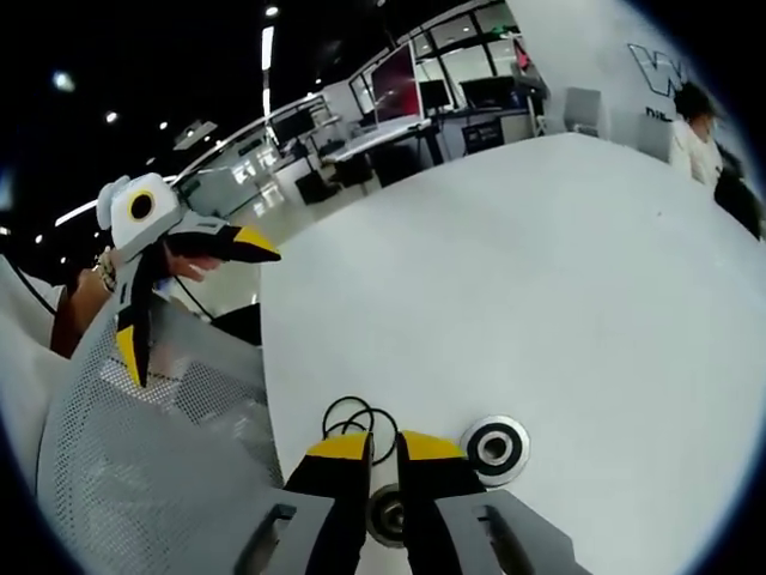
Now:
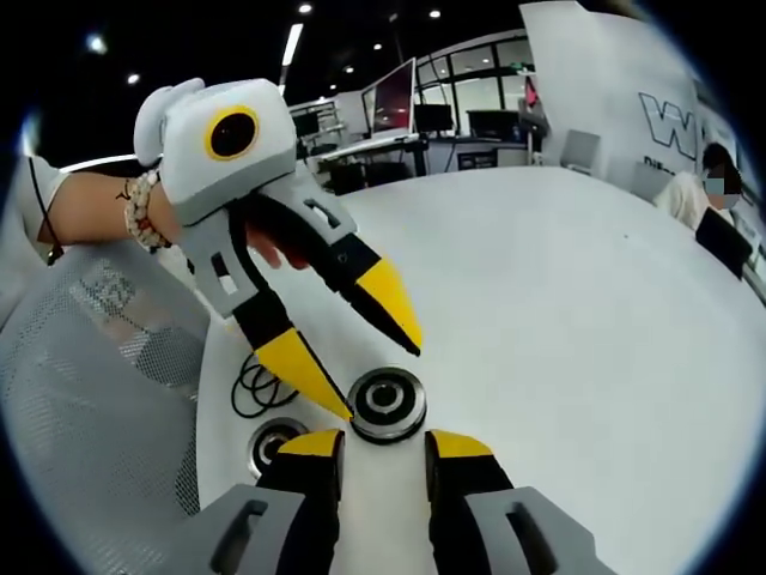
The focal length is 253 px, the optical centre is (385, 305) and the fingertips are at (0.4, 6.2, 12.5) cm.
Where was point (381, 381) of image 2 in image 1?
[489, 433]
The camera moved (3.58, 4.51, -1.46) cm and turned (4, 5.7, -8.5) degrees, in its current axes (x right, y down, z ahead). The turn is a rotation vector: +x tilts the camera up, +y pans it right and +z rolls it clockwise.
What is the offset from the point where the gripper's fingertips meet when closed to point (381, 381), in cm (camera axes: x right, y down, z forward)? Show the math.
Match in image 1: (489, 433)
Lens distortion: too large to triangulate
Depth by eye ≈ 13.3 cm
Right of the camera = (x − centre x) × depth / focal length = (381 − 385) × 13.3 / 253 = -0.2 cm
Down from the camera = (y − centre y) × depth / focal length = (381 − 305) × 13.3 / 253 = 4.0 cm
Offset = (right, down, depth) − fingertips = (-0.2, 4.0, 13.3) − (0.4, 6.2, 12.5) = (-0.6, -2.2, 0.8) cm
Between the fingers? no
